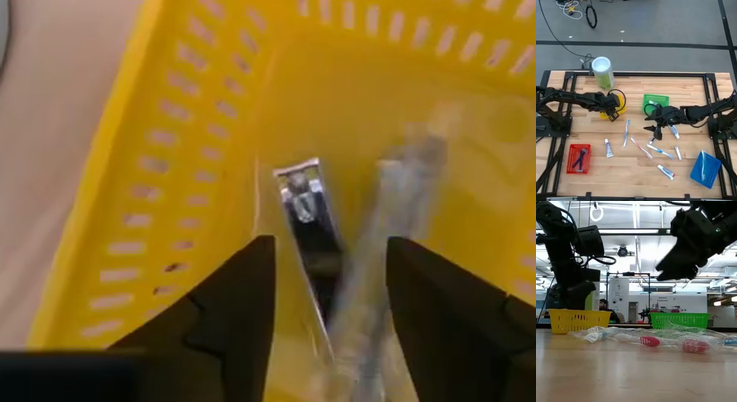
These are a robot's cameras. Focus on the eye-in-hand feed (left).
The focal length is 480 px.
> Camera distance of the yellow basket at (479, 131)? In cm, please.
13.9 cm.
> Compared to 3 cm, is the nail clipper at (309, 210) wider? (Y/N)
N
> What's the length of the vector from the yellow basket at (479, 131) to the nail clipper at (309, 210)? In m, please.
Estimated: 0.055 m.
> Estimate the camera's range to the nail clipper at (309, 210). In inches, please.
About 5.3 in from the camera.
